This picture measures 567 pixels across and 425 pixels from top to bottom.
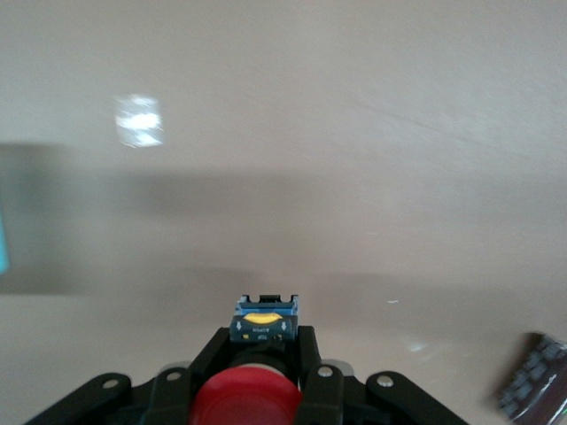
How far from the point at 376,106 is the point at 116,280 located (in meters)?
0.218

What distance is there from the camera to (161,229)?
9.51 inches

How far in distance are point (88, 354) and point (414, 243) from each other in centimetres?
25.7

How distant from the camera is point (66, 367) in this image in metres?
0.266

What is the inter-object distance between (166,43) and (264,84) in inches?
2.69

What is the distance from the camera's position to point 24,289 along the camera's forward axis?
0.257 metres

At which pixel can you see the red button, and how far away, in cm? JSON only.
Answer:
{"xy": [244, 401], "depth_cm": 10.3}

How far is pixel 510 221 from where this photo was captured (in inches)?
8.79

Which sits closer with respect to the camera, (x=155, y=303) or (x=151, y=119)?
(x=151, y=119)

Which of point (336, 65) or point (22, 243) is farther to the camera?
point (22, 243)

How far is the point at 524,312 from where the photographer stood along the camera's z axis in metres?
0.233

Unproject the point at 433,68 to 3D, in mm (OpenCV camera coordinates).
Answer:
(91, -91, 211)

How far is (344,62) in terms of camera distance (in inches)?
8.41

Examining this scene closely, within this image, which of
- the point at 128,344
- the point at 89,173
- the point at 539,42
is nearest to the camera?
the point at 539,42

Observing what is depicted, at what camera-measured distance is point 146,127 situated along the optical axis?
0.754 ft

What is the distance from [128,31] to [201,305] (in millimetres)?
191

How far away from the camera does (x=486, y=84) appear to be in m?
0.210

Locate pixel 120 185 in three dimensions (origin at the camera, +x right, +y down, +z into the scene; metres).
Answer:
(-0.116, -0.022, 0.238)
